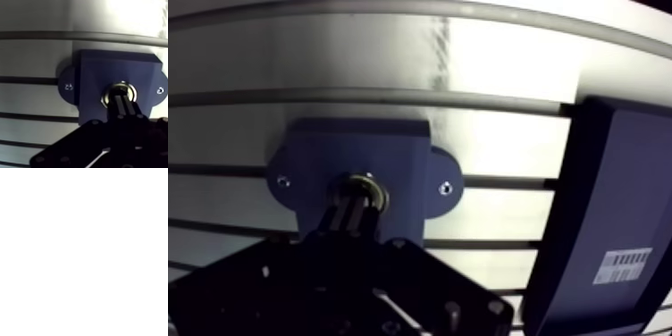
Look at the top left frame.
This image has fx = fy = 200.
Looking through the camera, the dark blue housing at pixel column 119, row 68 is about 17 centimeters away.
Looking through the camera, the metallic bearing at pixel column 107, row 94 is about 18 centimeters away.
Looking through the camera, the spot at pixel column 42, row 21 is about 17 centimeters away.
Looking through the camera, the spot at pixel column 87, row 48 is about 19 centimeters away.
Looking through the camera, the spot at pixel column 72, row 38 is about 19 centimeters away.
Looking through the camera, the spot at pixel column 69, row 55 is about 19 centimeters away.
